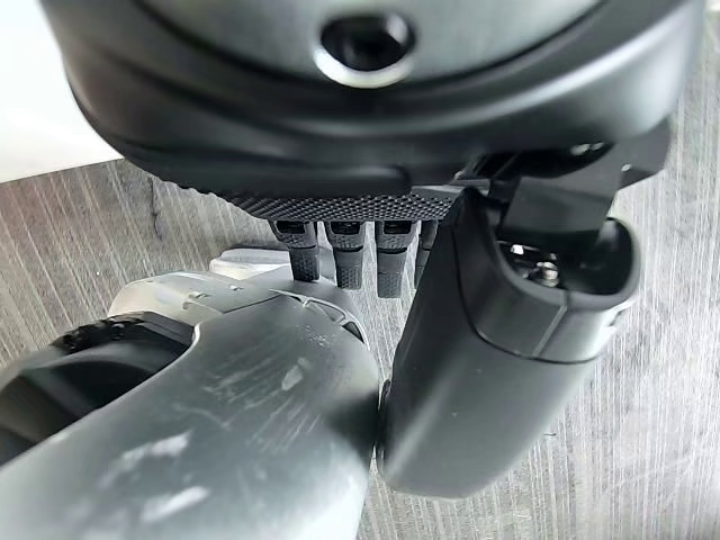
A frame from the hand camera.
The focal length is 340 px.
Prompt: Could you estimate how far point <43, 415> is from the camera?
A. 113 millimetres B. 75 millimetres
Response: B. 75 millimetres

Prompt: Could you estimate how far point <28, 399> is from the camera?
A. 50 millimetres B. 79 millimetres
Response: B. 79 millimetres

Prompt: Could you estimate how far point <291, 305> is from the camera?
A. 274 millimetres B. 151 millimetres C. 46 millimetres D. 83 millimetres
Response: B. 151 millimetres

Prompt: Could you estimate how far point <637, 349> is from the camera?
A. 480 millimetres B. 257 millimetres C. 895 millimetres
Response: C. 895 millimetres

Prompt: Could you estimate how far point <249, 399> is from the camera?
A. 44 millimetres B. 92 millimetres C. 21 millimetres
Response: B. 92 millimetres

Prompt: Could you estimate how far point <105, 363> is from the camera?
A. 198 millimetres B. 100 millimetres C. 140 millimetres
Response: B. 100 millimetres

